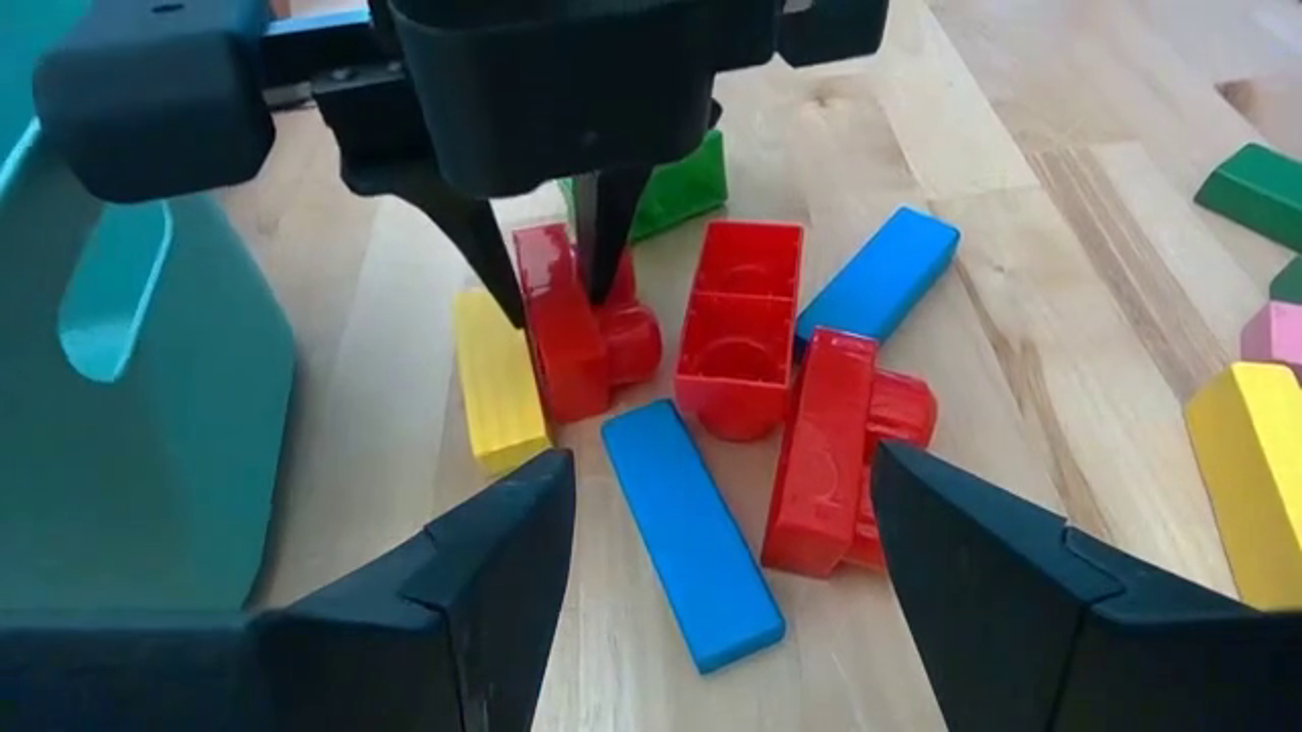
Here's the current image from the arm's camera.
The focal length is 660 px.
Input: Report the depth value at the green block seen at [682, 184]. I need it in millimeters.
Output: 260 millimeters
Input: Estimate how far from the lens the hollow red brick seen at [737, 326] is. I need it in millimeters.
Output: 195 millimeters
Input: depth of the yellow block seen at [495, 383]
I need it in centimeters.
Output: 21.5 centimeters
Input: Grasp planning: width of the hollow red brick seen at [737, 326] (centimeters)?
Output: 3.1 centimeters
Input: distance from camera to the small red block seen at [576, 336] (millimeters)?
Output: 204 millimeters
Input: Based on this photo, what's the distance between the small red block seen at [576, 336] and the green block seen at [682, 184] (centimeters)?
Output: 9.2 centimeters
